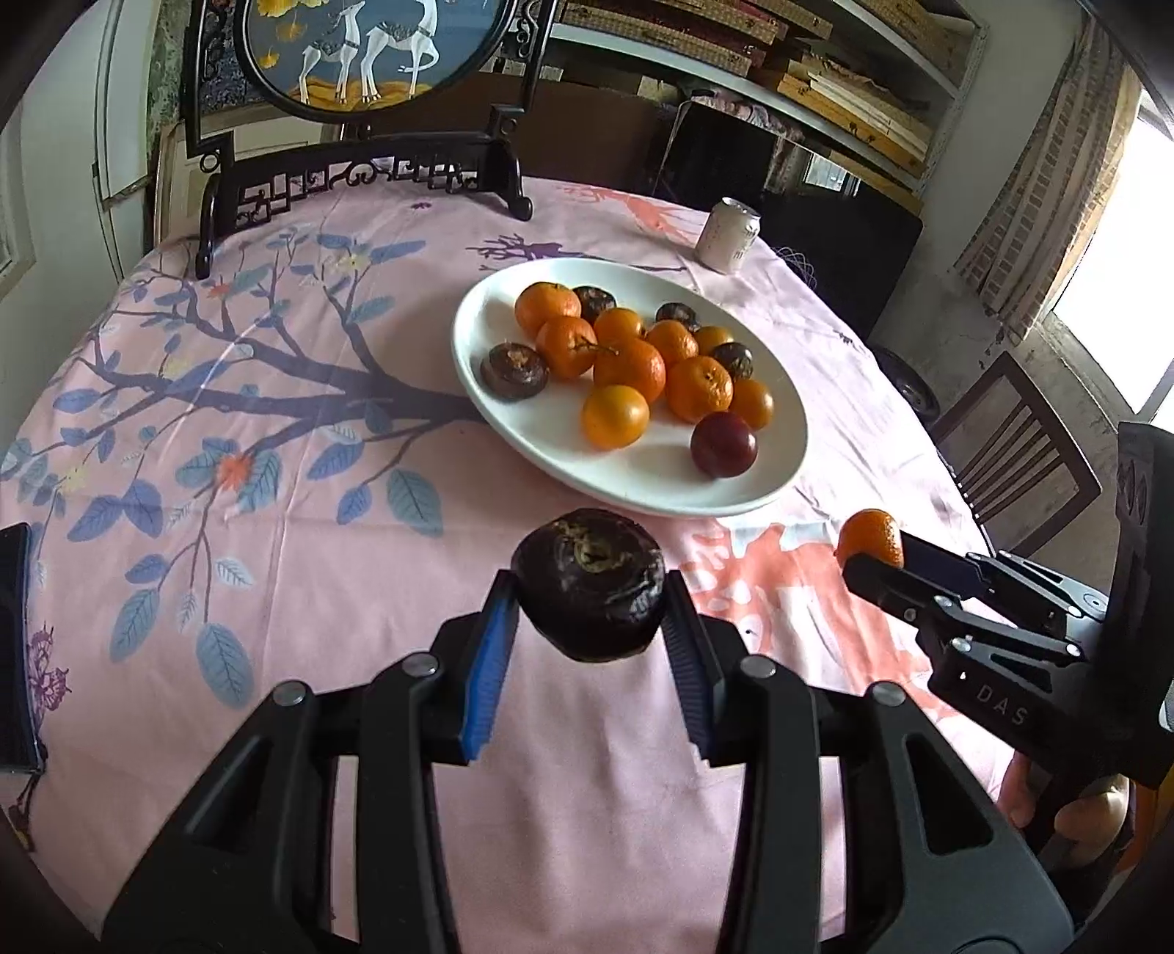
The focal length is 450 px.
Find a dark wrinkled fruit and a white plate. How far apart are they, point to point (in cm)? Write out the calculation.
Dark wrinkled fruit: pixel (588, 571), depth ≈ 11.1 cm
White plate: pixel (654, 475), depth ≈ 26.5 cm
Offset in the image plane ≈ 4.4 cm
Depth offset = 26.5 - 11.1 = 15.4 cm
Distance = √(offset in the image plane² + depth offset²) = √(4.4² + 15.4²) = 16.0 cm
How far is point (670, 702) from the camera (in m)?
0.19
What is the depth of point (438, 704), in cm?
6.8
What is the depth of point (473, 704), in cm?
7.0
